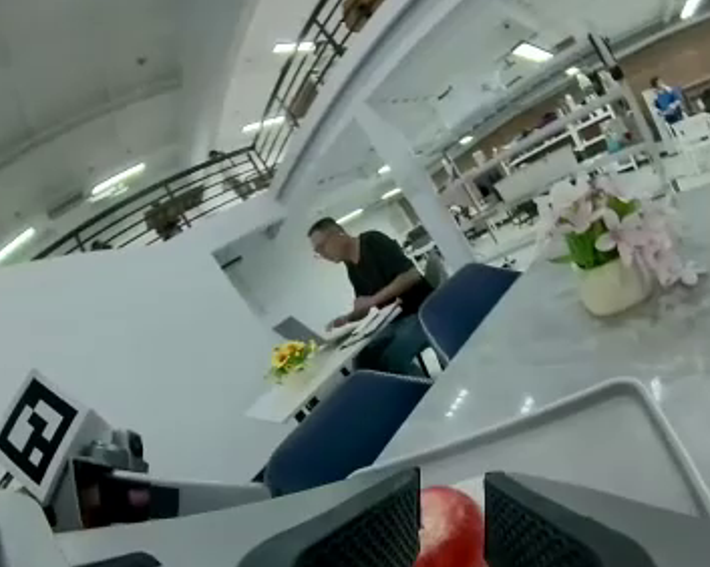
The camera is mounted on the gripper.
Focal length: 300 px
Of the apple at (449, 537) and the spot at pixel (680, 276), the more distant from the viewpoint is the spot at pixel (680, 276).
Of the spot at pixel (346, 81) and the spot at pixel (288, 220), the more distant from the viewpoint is the spot at pixel (288, 220).
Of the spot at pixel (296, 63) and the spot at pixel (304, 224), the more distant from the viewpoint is the spot at pixel (304, 224).
